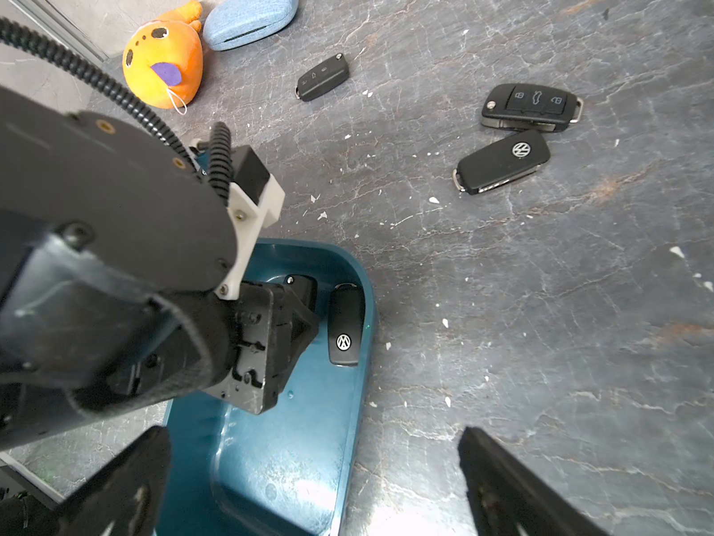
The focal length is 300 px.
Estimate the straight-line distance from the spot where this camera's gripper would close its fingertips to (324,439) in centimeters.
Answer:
18.9

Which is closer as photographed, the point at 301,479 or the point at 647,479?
the point at 647,479

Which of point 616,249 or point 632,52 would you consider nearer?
point 616,249

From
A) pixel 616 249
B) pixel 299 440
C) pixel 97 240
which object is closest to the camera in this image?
pixel 97 240

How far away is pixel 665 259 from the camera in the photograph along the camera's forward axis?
23.3cm

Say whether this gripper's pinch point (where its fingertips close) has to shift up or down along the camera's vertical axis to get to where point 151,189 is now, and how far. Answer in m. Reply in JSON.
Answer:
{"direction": "up", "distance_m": 0.071}

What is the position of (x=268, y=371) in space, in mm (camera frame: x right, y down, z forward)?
(-50, 53, 160)

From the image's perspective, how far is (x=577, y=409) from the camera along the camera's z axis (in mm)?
224

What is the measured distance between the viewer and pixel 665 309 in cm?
22.6

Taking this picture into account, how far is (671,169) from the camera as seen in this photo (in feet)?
0.81

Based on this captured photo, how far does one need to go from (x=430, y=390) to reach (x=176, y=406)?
21.7 cm

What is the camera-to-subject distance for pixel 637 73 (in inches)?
10.65

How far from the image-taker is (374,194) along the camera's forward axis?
31.0 centimetres

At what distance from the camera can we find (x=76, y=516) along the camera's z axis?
5.3 centimetres

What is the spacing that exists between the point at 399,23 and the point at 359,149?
15.4cm

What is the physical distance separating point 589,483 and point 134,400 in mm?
269

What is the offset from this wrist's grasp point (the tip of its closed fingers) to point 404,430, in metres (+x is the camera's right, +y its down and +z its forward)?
(0.048, 0.071, 0.154)

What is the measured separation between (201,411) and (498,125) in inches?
14.38

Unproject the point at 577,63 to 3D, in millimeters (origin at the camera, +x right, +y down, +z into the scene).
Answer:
(186, -164, 286)

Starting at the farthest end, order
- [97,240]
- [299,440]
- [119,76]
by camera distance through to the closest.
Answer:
[119,76] → [299,440] → [97,240]

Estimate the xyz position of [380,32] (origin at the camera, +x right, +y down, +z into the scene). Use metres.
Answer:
(0.025, -0.260, 0.362)

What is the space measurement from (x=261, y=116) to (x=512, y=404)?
15.83 inches

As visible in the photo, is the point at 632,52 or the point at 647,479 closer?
the point at 647,479

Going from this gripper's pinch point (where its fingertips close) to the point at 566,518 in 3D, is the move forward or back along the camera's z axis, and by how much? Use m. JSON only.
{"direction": "back", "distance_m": 0.028}

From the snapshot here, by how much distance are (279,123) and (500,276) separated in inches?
11.89

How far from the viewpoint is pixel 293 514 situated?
0.821 feet

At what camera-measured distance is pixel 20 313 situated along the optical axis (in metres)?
0.06
